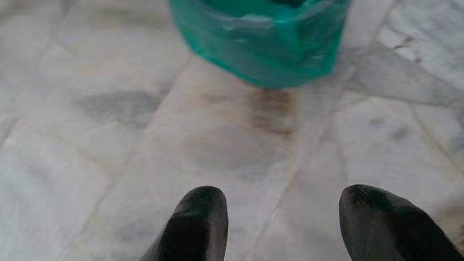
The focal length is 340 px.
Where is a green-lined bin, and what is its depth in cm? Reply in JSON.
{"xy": [260, 21], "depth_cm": 42.6}
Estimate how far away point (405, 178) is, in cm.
65.4
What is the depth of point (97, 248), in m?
0.669
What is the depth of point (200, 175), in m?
0.682
